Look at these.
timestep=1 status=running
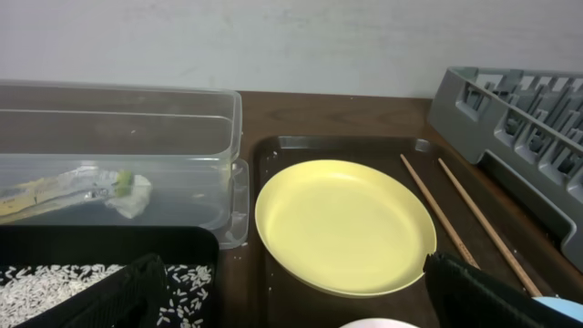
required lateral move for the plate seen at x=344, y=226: Right
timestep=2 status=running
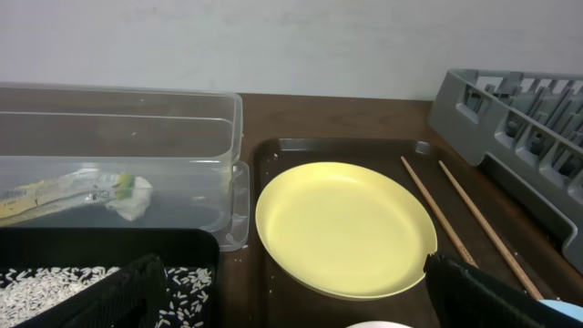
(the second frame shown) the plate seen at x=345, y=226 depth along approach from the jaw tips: 0.19 meters
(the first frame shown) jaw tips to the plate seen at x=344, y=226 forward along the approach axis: 0.19 meters
